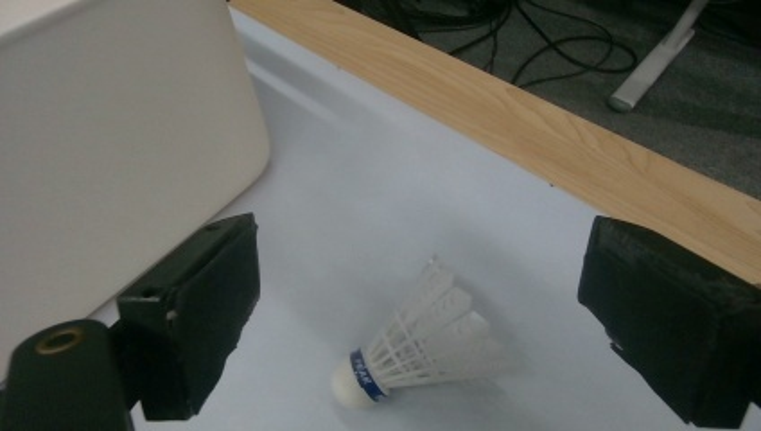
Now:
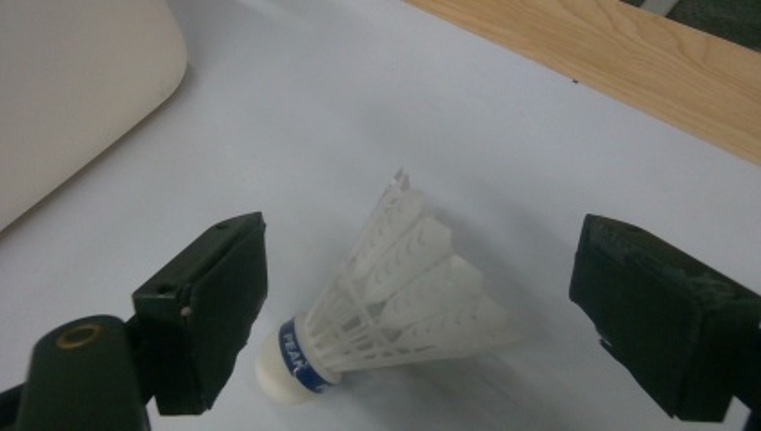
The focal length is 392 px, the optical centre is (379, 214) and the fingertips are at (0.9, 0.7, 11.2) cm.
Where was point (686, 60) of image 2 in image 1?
[633, 169]
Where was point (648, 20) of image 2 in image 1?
[606, 136]
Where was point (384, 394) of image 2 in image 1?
[417, 408]
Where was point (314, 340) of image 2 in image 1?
[376, 364]
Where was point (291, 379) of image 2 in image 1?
[360, 390]
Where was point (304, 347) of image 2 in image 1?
[369, 368]
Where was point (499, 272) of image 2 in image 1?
[500, 323]
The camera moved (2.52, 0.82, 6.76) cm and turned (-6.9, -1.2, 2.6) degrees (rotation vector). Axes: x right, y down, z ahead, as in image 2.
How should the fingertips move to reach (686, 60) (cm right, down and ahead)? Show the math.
In image 1: (633, 169)
Lens distortion: small
With the camera's turn undone = (633, 169) rotated by (6.9, 1.2, -2.6) degrees = (648, 107)
Shift in y = 107 - 60 = 47 px
Pixels from centre = 107 - 214 = -107 px
Depth = (focal length * move down - pixels from centre * move ahead) / shift = (392 * 0.82 - (-107) * 6.76) / 47 = (321.44 - (-723.32)) / 47 = 1044.76 / 47 = 22.2 cm
Right of the camera ~ 17.6 cm
Down from the camera ~ -8.8 cm
Offset = (right, down, depth) - fingertips = (17.6, -8.8, 22.2) - (0.9, 0.7, 11.2) = (16.7, -9.5, 11.0) cm
Between the fingers? no
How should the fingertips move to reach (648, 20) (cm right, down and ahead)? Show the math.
In image 1: (606, 136)
Lens distortion: small
With the camera's turn undone = (606, 136) rotated by (6.9, 1.2, -2.6) degrees = (620, 73)
Shift in y = 73 - 20 = 53 px
Pixels from centre = 73 - 214 = -141 px
Depth = (focal length * move down - pixels from centre * move ahead) / shift = (392 * 0.82 - (-141) * 6.76) / 53 = (321.44 - (-953.16)) / 53 = 1274.6 / 53 = 24.0 cm
Right of the camera ~ 16.7 cm
Down from the camera ~ -12.0 cm
Offset = (right, down, depth) - fingertips = (16.7, -12.0, 24.0) - (0.9, 0.7, 11.2) = (15.8, -12.7, 12.8) cm
Between the fingers? no
